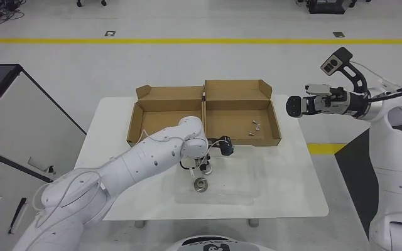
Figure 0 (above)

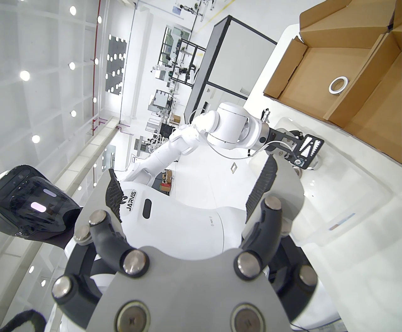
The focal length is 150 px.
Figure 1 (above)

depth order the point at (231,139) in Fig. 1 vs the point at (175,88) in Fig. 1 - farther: the point at (175,88) in Fig. 1
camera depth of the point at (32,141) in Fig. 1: 3.5 m
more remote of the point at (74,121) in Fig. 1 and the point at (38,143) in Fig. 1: the point at (74,121) in Fig. 1
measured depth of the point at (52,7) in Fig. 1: 2.8 m
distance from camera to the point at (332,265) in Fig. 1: 0.3 m
